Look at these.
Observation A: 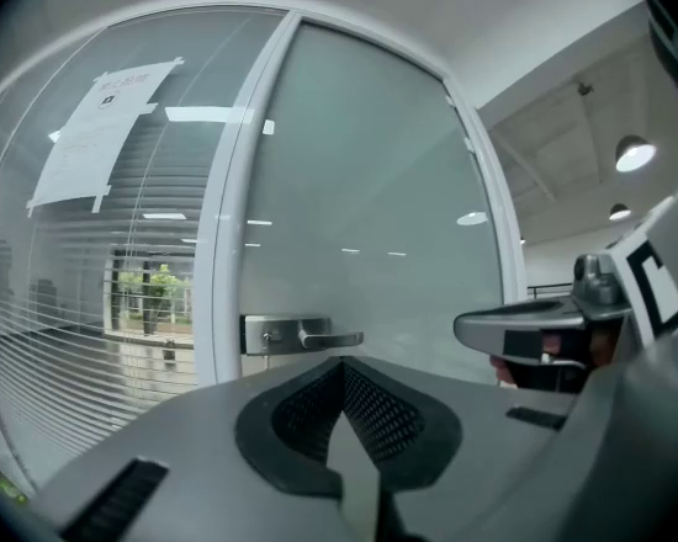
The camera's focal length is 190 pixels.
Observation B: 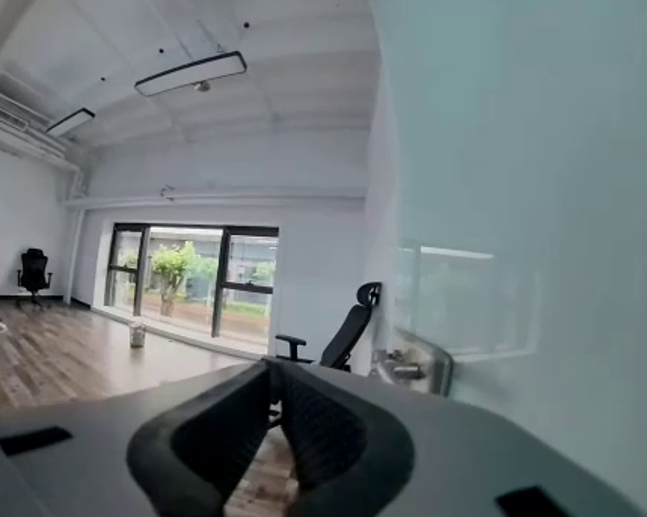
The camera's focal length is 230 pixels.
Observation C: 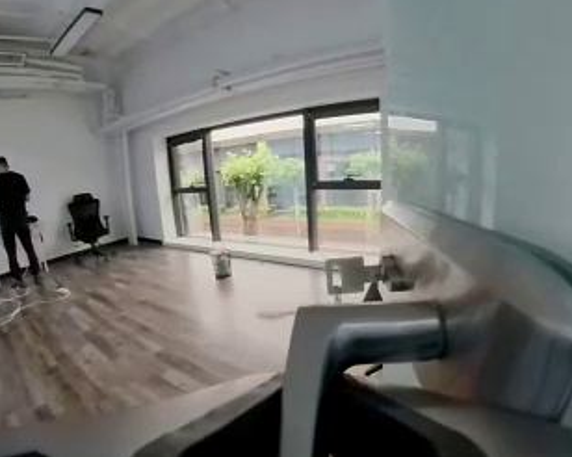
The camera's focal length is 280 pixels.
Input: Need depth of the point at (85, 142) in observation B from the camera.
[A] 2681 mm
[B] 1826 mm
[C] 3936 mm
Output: A
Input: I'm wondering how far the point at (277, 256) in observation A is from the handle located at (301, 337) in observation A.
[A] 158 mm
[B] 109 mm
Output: A
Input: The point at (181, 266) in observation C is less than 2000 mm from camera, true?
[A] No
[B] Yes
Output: A
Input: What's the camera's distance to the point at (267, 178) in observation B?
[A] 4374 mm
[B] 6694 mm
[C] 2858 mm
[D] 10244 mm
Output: C
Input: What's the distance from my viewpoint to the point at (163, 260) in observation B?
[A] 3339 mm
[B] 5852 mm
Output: A
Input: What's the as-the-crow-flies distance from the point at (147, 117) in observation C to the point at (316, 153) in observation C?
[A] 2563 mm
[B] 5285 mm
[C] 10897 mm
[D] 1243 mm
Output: A
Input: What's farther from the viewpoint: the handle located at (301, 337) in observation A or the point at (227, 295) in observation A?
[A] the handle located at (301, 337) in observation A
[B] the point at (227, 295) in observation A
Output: A
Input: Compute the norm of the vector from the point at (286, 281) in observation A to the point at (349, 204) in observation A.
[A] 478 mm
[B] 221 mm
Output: B
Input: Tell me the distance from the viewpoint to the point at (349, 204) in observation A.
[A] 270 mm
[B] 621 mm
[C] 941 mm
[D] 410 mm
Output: D
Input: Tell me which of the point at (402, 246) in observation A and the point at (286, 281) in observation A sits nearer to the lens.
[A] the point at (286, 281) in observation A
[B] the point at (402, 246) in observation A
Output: A
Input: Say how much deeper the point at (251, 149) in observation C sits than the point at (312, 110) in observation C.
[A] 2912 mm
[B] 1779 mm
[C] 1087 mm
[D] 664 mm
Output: D
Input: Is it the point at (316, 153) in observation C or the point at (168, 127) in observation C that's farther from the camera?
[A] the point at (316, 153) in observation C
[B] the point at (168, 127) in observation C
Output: B
